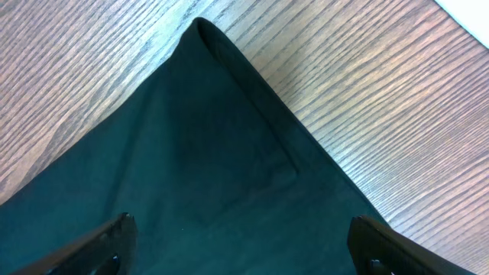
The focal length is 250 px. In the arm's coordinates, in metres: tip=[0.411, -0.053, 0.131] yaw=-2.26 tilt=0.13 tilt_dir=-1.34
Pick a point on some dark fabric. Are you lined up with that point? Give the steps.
Dark fabric: pixel (202, 160)
Spot straight below the gripper: (231, 126)
Error right in the image: about -0.027 m
Error up in the image: about -0.032 m
Image right, in the arm's axes = (cos(yaw), sin(yaw)) = (cos(-2.26), sin(-2.26)) = (-0.636, -0.772)
Image up, in the arm's axes = (-sin(yaw), cos(yaw)) = (0.772, -0.636)
Move = error right * image right + error up * image up = -0.027 * (-0.636, -0.772) + (-0.032) * (0.772, -0.636) = (-0.008, 0.041) m
Target = tip + move = (0.411, -0.053) + (-0.008, 0.041) = (0.403, -0.012) m
Distance to move = sqrt((-0.008)^2 + 0.041^2) = 0.042 m
Lined up (within 0.02 m)? 0.042 >= 0.02, so no
